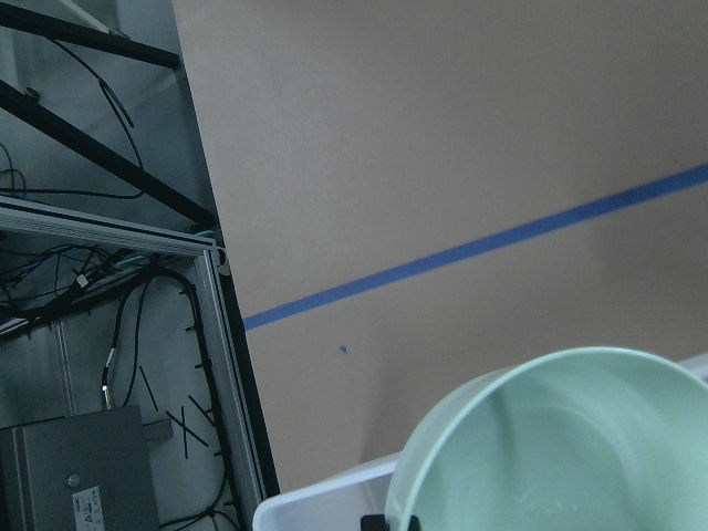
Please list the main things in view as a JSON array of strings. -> ["pale green bowl", "white object beneath the bowl", "tan surface", "blue line", "metal frame", "black cables", "grey box with a white label"]
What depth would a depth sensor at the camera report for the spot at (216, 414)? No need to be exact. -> 1.24 m
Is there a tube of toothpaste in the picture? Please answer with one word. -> No
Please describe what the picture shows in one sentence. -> A pale green bowl is seen close to the camera above a tan surface marked with a blue line, with a white object partly visible beneath it and a metal frame, cables and a grey box to the left.
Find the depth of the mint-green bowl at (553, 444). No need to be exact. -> 0.21 m
